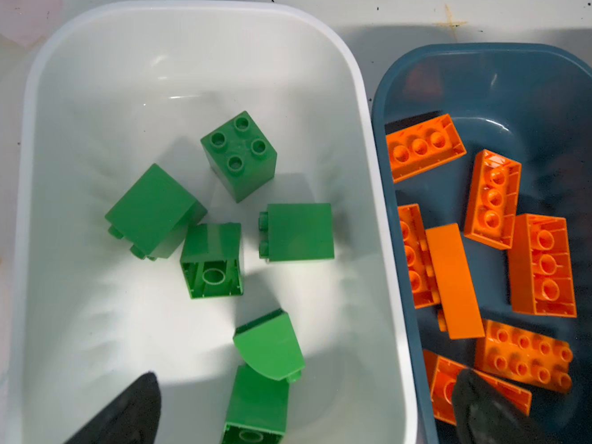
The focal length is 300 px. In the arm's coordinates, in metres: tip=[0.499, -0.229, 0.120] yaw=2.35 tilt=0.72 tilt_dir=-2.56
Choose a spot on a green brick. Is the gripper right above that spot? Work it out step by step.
Green brick: pixel (237, 147)
Where the gripper would land: (280, 343)
Offset right in the image ≈ -0.027 m
Offset up in the image ≈ 0.100 m
Image right, in the arm's axes = (cos(yaw), sin(yaw)) = (cos(2.35), sin(2.35)) = (-0.703, 0.711)
Image up, in the arm's axes = (-sin(yaw), cos(yaw)) = (-0.711, -0.703)
Move = offset right * image right + offset up * image up = -0.027 * (-0.703, 0.711) + 0.100 * (-0.711, -0.703) = (-0.052, -0.089) m
Target = tip + move = (0.499, -0.229) + (-0.052, -0.089) = (0.447, -0.318) m
Length of the move = sqrt((-0.052)^2 + (-0.089)^2) = 0.103 m
Lined up (within 0.02 m)? 0.103 >= 0.02, so no
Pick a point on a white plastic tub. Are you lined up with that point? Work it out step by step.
White plastic tub: pixel (145, 73)
Where the gripper would land: (280, 343)
Offset right in the image ≈ -0.084 m
Offset up in the image ≈ 0.148 m
Image right, in the arm's axes = (cos(yaw), sin(yaw)) = (cos(2.35), sin(2.35)) = (-0.703, 0.711)
Image up, in the arm's axes = (-sin(yaw), cos(yaw)) = (-0.711, -0.703)
Move = offset right * image right + offset up * image up = -0.084 * (-0.703, 0.711) + 0.148 * (-0.711, -0.703) = (-0.046, -0.164) m
Target = tip + move = (0.499, -0.229) + (-0.046, -0.164) = (0.453, -0.393) m
Length of the move = sqrt((-0.046)^2 + (-0.164)^2) = 0.170 m
Lined up (within 0.02 m)? 0.170 >= 0.02, so no
